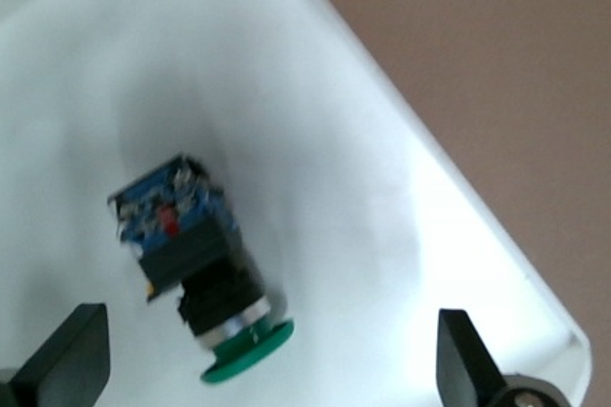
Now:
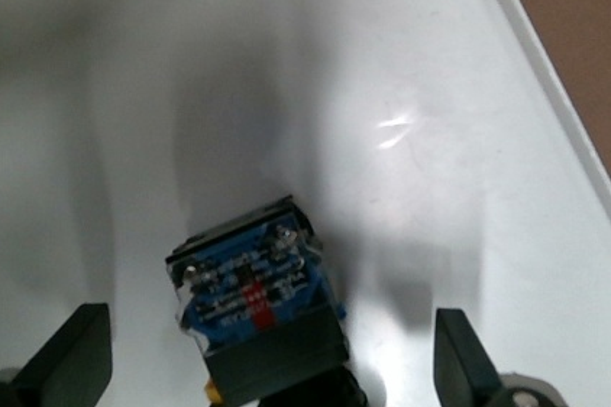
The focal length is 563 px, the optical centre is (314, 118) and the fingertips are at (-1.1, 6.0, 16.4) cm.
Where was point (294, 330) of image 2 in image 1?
[192, 234]
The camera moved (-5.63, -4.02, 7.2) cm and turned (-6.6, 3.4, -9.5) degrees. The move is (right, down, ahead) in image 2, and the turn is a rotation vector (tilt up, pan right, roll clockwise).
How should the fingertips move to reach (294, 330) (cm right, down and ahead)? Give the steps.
Match in image 1: (192, 234)
Lens distortion: small
With the camera's turn undone = (192, 234) rotated by (6.6, -3.4, 9.5) degrees = (146, 145)
Parallax in y = 145 - 330 = -185 px
Pixels from centre = 145 - 118 = 27 px
Depth = (focal length * move down - pixels from centre * move ahead) / parallax = (563 * (-4.02) - 27 * 7.2) / (-185) = (-2263.26 - 194.4) / (-185) = -2457.66 / (-185) = 13.3 cm
Right of the camera = (x - centre x) * depth / focal length = (294 - 314) * 13.3 / 563 = -0.5 cm
Down from the camera = (y - centre y) * depth / focal length = (330 - 118) * 13.3 / 563 = 5.0 cm
From the fingertips = (right, down, depth) - fingertips = (-0.5, 5.0, 13.3) - (-1.1, 6.0, 16.4) = (0.6, -1.0, -3.1) cm
Between the fingers? maybe
